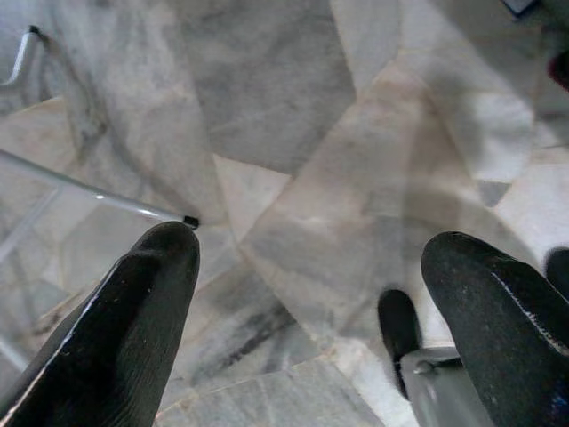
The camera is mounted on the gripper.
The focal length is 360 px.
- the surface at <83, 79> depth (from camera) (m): 0.819
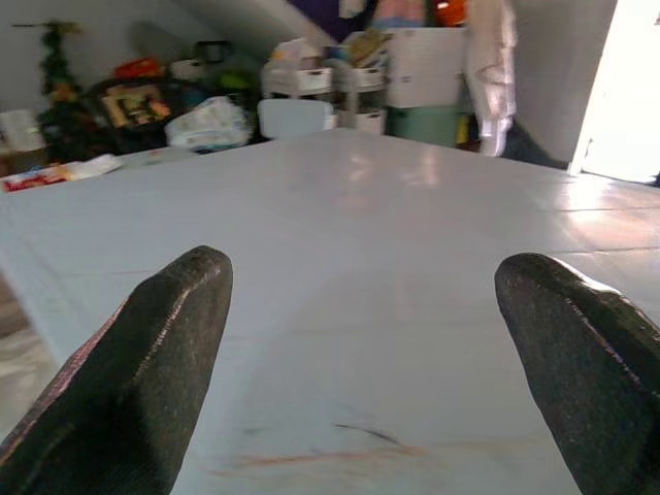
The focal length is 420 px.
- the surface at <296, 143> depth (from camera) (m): 0.926
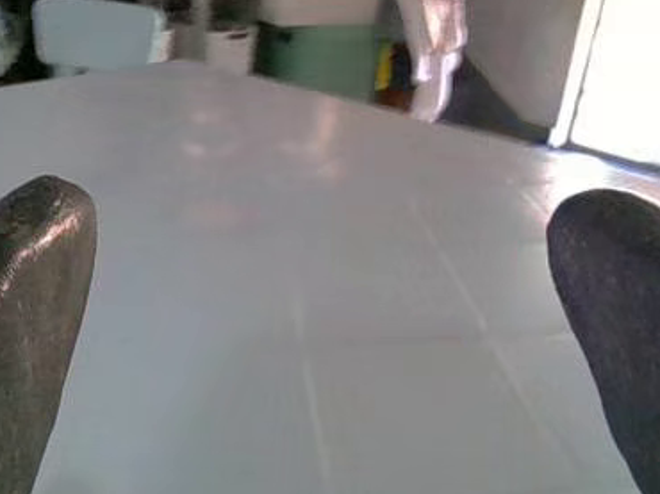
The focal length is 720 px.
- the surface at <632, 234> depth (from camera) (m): 0.090
